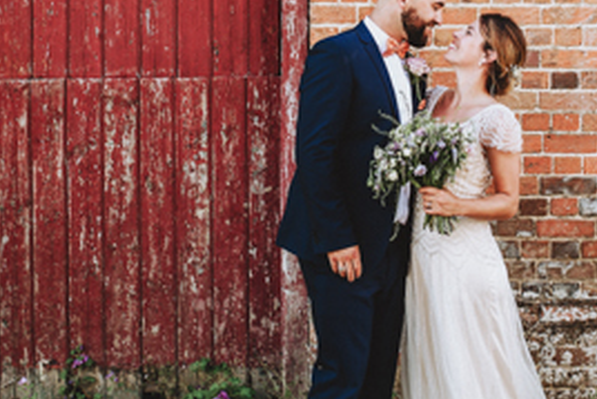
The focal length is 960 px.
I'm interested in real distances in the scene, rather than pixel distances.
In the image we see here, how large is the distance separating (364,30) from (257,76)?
0.99 m

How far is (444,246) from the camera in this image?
3.87 meters

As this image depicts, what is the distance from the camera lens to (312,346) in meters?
4.67

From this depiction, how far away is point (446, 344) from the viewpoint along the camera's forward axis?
3864 mm

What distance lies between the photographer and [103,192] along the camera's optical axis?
15.6 feet

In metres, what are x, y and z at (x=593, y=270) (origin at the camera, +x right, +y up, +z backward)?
(1.41, -0.34, -4.54)

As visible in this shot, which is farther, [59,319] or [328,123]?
[59,319]

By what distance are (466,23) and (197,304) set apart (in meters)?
1.89

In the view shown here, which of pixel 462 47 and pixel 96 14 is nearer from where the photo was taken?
pixel 462 47

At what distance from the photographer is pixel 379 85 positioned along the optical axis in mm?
3728

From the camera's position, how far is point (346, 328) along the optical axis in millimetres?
3774

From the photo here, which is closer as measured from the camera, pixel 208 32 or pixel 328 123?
pixel 328 123

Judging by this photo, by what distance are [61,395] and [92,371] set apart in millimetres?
188

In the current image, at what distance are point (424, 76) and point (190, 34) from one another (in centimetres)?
121

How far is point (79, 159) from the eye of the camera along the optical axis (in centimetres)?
475

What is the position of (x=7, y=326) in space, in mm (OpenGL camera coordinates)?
(-1393, -600, -4868)

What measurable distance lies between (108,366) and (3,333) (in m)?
0.53

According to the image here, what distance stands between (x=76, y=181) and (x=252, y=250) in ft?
2.99

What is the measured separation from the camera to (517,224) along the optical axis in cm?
452

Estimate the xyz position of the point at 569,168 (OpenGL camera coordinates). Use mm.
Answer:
(1292, 146, -4486)

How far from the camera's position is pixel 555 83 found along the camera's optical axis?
444 centimetres
